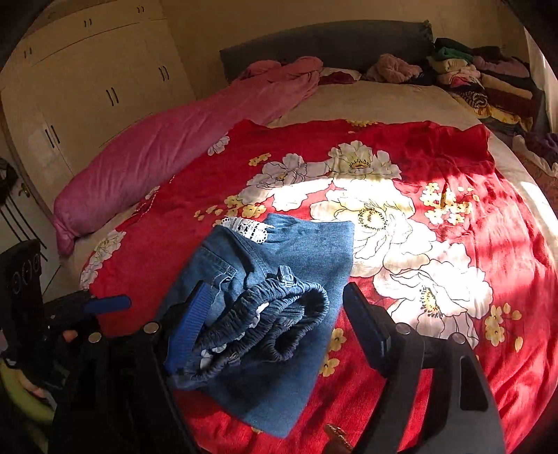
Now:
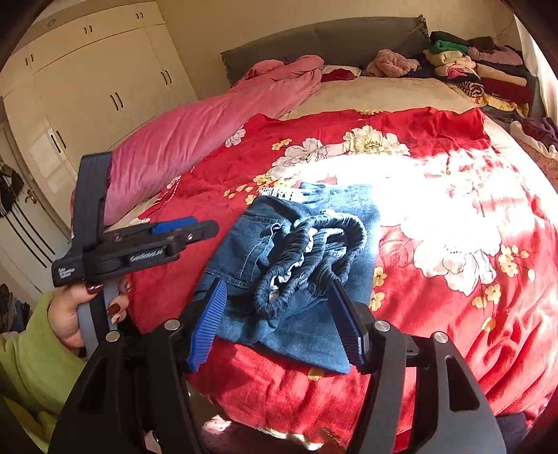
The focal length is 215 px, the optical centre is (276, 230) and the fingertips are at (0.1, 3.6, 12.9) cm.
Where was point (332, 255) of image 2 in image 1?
[282, 326]
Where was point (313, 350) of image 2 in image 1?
[251, 412]
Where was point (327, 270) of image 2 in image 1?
[269, 347]
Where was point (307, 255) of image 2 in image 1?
[250, 330]
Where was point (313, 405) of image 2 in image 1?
[255, 452]
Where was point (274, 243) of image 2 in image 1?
[222, 299]
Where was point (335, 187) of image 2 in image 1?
[305, 225]
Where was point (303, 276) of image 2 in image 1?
[235, 356]
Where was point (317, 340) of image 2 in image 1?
[257, 403]
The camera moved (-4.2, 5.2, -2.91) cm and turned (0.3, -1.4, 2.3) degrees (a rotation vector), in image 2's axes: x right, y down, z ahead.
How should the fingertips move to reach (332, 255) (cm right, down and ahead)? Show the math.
Same point in image 1: (282, 326)
Lens distortion: small
With the camera's turn undone = (282, 326) rotated by (-0.3, 1.4, -2.3) degrees = (291, 327)
Parallax in y = 327 − 255 = 72 px
Pixels from centre = 327 − 230 = 97 px
Depth = (focal length × move down − pixels from centre × move ahead) / parallax = (215 × 5.2 − 97 × (-2.91)) / 72 = (1118 − (-282.27)) / 72 = 1400.27 / 72 = 19.4 cm
Right of the camera ≈ 5.2 cm
Down from the camera ≈ 2.4 cm
From the fingertips = (right, down, depth) − fingertips = (5.2, 2.4, 19.4) − (0.1, 3.6, 12.9) = (5.1, -1.2, 6.5) cm
Between the fingers? no
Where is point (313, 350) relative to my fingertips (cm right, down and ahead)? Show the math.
Same point in image 1: (251, 412)
Lens distortion: too large to triangulate
Estimated depth ≈ 15.8 cm
Right of the camera ≈ 3.1 cm
Down from the camera ≈ 10.1 cm
From the fingertips = (right, down, depth) − fingertips = (3.1, 10.1, 15.8) − (0.1, 3.6, 12.9) = (3.0, 6.5, 2.9) cm
Between the fingers? no
